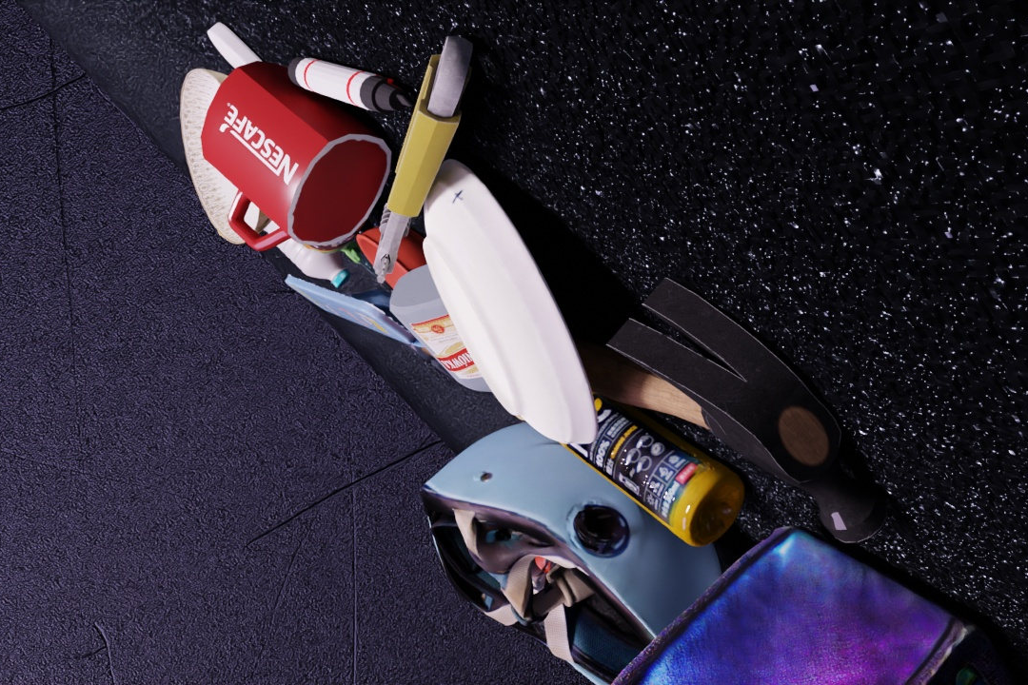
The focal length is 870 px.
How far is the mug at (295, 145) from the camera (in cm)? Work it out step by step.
Edges: (216, 91), (371, 211)
True span ≈ 13.2 cm
Apparent span = √((371 - 216)² + (211 - 91)²) = 196 px
Distance from the camera = focal length × true span / apparent span = 870 × 13.2 / 196 = 58.6 cm
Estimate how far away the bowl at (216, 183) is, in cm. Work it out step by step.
Edges: (193, 69), (242, 244)
True span ≈ 15.3 cm
Apparent span = √((242 - 193)² + (244 - 69)²) = 182 px
Distance from the camera = focal length × true span / apparent span = 870 × 15.3 / 182 = 73.1 cm
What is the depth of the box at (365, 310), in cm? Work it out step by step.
Edges: (285, 281), (412, 335)
True span ≈ 13.9 cm
Apparent span = √((412 - 285)² + (335 - 281)²) = 138 px
Distance from the camera = focal length × true span / apparent span = 870 × 13.9 / 138 = 87.6 cm
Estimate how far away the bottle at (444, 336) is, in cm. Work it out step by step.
Edges: (418, 267), (482, 391)
True span ≈ 10.9 cm
Apparent span = √((482 - 418)² + (391 - 267)²) = 140 px
Distance from the camera = focal length × true span / apparent span = 870 × 10.9 / 140 = 67.7 cm
